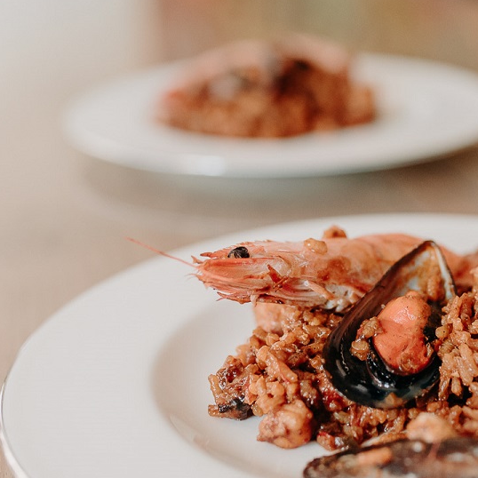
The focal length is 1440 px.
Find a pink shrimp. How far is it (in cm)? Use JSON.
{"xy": [305, 268], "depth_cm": 51.4}
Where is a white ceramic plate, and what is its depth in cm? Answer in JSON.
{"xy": [381, 143], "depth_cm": 75.7}
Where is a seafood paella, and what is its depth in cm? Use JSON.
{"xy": [408, 352], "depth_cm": 49.4}
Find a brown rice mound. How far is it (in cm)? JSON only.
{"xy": [477, 351], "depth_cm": 48.8}
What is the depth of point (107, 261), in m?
0.645
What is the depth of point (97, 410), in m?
0.472
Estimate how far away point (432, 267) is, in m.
0.525
